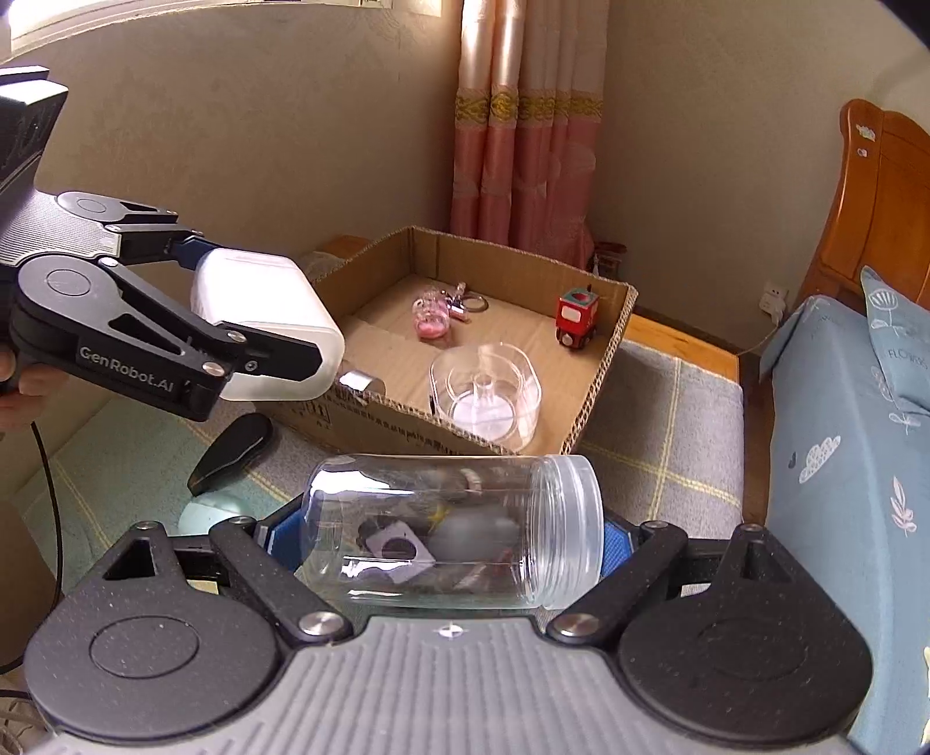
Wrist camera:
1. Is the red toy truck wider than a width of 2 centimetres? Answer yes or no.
Yes.
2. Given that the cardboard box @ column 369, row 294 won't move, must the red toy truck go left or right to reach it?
Left.
